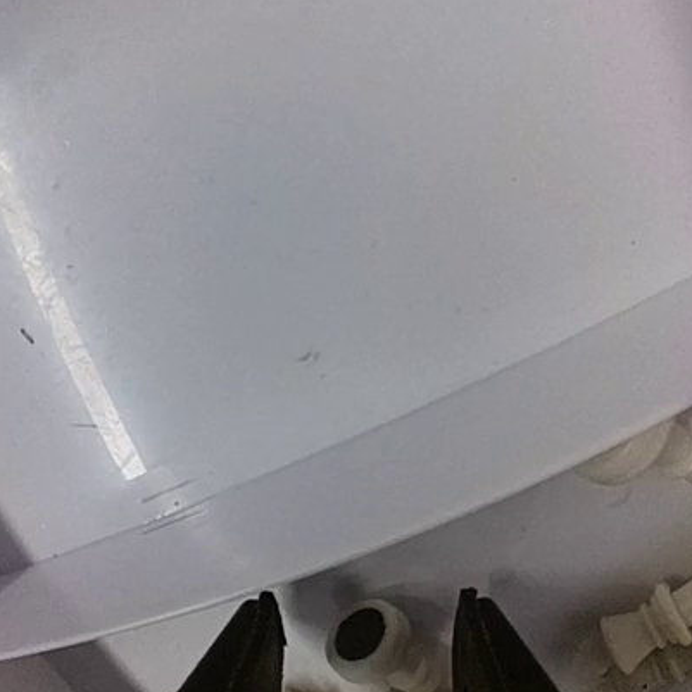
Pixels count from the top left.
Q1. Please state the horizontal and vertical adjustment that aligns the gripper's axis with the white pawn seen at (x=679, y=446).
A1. right: 2.0 in / up: 1.3 in

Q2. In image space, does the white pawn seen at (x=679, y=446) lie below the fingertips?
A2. no

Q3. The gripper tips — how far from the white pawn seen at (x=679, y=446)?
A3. 2.4 in

